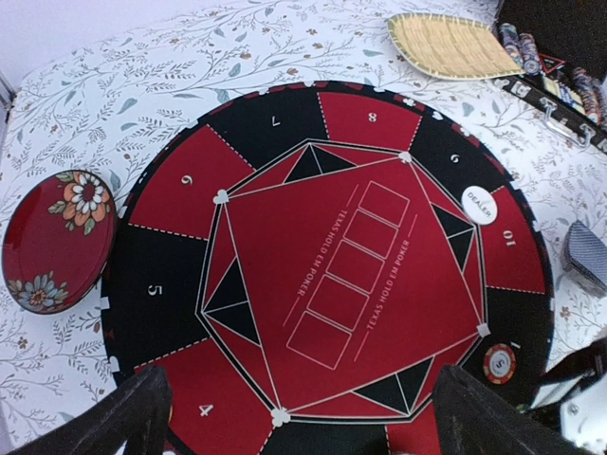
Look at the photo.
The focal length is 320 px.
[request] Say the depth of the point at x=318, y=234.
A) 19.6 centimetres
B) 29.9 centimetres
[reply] B
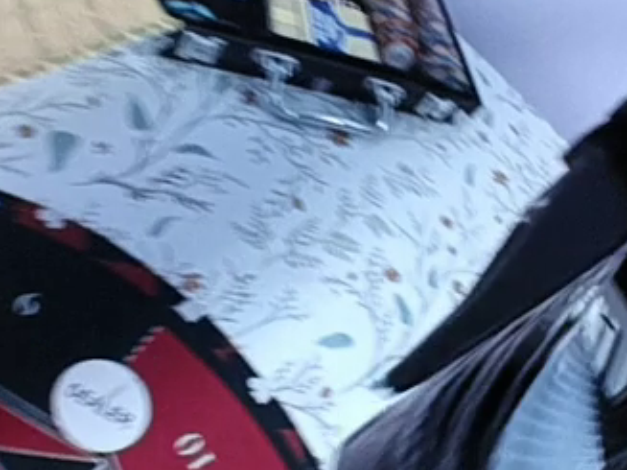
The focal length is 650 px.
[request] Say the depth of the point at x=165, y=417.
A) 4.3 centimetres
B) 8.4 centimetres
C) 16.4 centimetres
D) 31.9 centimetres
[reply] D
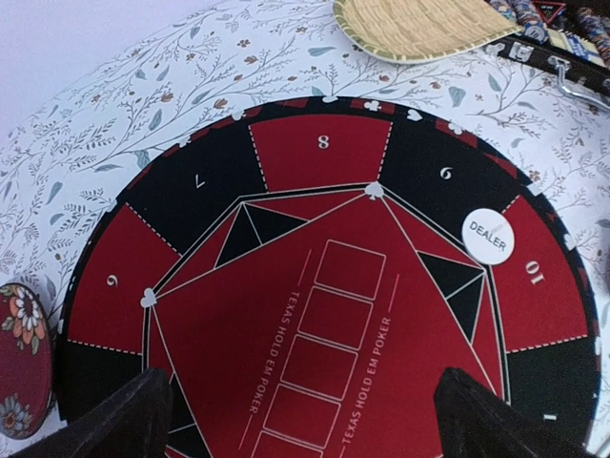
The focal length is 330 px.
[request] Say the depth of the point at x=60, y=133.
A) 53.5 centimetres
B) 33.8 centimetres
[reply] B
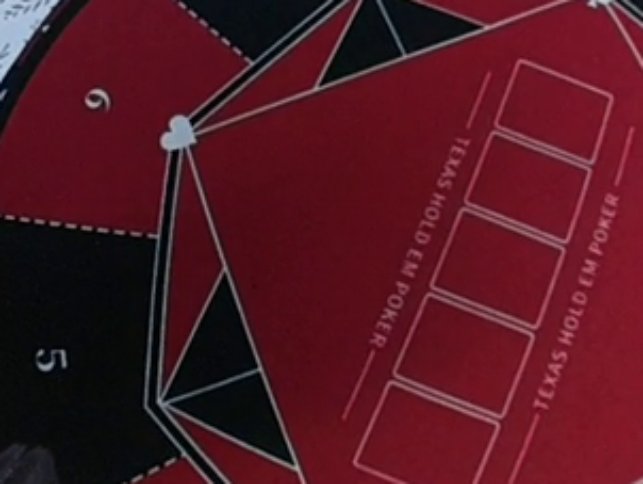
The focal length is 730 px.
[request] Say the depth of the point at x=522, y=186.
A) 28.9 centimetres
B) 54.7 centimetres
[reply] A
